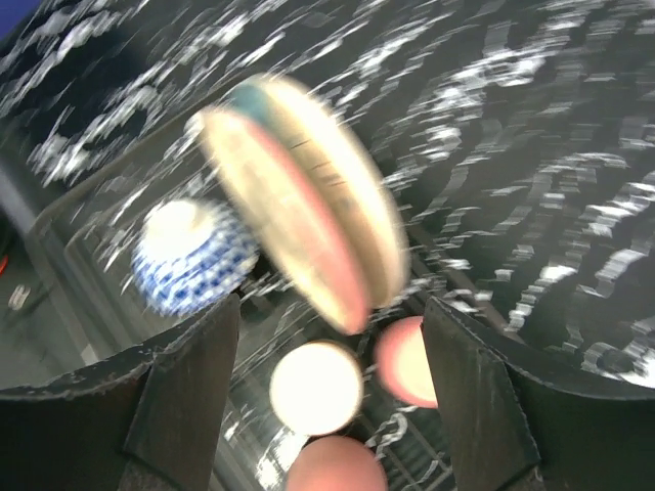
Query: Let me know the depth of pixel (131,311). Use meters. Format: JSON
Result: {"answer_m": 0.427}
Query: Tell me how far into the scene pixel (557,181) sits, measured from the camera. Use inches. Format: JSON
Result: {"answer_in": 17.1}
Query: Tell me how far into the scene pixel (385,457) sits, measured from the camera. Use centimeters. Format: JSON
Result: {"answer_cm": 37.6}
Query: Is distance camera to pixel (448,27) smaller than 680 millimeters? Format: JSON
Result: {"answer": true}
